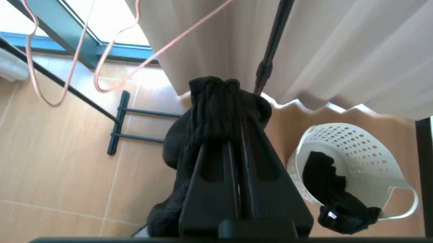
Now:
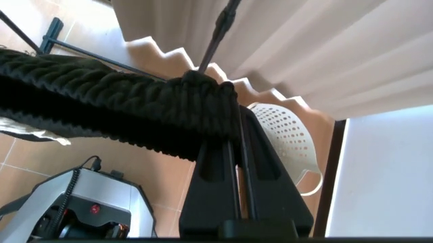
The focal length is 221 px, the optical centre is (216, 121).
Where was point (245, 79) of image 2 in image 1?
[296, 100]
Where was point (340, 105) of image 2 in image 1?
[416, 104]
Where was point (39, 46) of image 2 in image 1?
[116, 116]
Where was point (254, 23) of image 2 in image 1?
[291, 52]
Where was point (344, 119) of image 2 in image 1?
[426, 118]
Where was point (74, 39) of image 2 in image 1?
[139, 104]
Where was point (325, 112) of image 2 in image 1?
[399, 114]
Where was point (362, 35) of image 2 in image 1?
[418, 32]
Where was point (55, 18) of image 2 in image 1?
[123, 91]
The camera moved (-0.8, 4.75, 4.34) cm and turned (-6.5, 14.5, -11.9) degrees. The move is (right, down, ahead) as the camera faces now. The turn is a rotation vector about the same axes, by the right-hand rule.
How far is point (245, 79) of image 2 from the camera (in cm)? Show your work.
In image 1: (296, 100)
Lens distortion: small
Corrected for the turn = (296, 100) rotated by (6.5, -14.5, 11.9) degrees = (243, 87)
Parallax in y = 87 − 79 = 8 px, too small to triangulate
Depth ≈ 137.2 cm
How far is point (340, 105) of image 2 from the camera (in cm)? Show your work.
In image 1: (416, 104)
Lens distortion: small
Corrected for the turn = (416, 104) rotated by (6.5, -14.5, 11.9) degrees = (334, 113)
Parallax in y = 113 − 105 = 8 px, too small to triangulate
Depth ≈ 127.1 cm
